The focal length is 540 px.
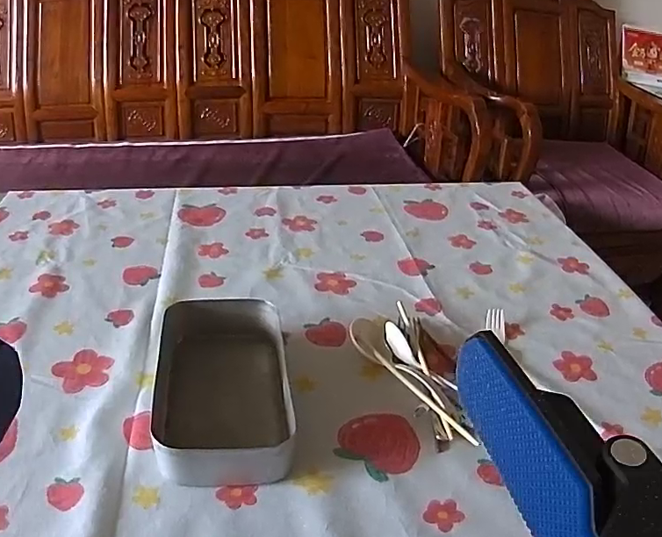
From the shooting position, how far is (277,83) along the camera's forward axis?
150.5cm

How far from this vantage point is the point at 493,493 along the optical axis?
44.8cm

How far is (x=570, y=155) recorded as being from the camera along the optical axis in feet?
4.901

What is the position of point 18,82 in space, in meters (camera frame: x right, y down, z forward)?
(-0.941, -0.552, 1.369)

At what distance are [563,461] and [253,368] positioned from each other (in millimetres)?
512

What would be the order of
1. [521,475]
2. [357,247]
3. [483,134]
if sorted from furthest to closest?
[483,134], [357,247], [521,475]

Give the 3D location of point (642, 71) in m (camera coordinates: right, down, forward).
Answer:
(1.177, -0.656, 1.653)

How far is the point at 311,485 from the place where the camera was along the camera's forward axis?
0.450 meters

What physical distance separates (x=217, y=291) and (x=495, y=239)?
45.3 cm

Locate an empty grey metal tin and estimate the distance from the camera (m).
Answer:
(224, 391), 0.536 m

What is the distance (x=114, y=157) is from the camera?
133.3 centimetres

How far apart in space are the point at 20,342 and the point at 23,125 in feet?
3.795

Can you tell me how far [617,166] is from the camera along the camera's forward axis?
145.9 cm

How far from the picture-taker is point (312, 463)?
471 mm

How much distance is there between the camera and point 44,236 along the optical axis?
0.761 m

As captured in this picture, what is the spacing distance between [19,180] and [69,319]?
787 millimetres

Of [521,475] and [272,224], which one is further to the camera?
[272,224]

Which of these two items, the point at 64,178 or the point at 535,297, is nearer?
the point at 535,297

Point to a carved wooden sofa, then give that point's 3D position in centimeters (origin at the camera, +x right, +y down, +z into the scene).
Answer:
(154,84), at (-51.0, -53.2, 144.5)
